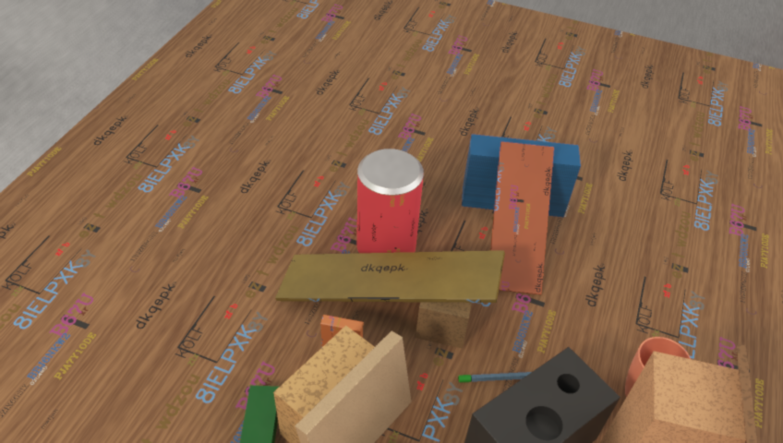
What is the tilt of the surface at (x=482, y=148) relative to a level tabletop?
0 deg.
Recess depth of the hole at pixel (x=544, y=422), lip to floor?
1.4 cm.
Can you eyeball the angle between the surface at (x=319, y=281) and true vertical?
71 deg.
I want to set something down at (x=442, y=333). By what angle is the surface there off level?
90 deg.
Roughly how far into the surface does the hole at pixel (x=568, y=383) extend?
2.6 cm.
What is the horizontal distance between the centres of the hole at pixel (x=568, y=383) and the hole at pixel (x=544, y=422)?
4.5 cm.
